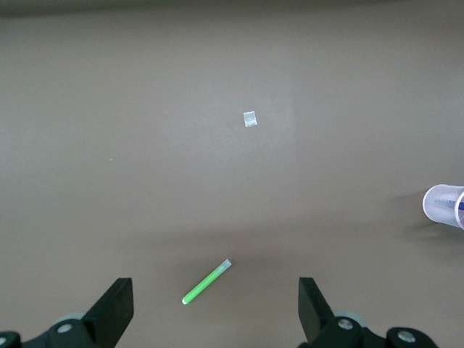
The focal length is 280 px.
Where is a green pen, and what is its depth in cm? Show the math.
Position in the image: (226, 264)
Opposite edges: (182, 303), (229, 261)
Span in the image = sqrt((229 - 182)**2 + (303 - 261)**2) = 63 px
Actual span ~ 13.3 cm
Depth = focal length * actual span / span in the image = 280 * 13.3 / 63 = 59.1 cm
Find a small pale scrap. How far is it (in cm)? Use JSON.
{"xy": [249, 116], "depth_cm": 58.6}
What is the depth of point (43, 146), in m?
0.59
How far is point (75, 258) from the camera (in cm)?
60.0
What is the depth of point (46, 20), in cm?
57.7
